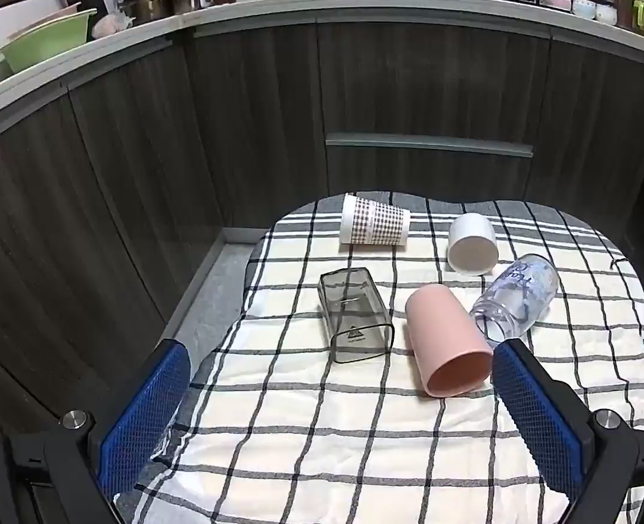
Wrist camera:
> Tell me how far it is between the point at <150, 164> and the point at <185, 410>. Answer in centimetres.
67.2
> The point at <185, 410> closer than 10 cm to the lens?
Nope.
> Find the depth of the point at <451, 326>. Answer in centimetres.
33.0
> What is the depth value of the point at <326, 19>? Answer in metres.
0.749
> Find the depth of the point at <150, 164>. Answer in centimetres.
81.4
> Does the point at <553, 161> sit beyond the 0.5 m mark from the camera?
Yep.
